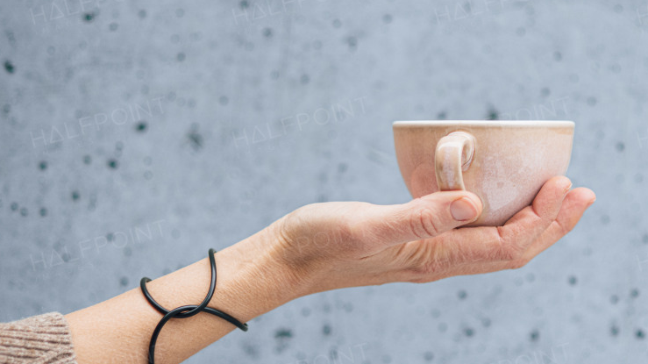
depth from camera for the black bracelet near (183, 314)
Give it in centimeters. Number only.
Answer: 41.6
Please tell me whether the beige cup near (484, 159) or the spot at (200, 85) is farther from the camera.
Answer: spot at (200, 85)
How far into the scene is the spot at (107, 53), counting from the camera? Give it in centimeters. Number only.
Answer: 58.0
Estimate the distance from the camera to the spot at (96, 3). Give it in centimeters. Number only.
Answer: 57.7
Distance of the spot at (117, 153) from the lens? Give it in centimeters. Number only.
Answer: 58.4
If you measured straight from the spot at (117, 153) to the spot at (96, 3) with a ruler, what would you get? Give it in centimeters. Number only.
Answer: 12.2
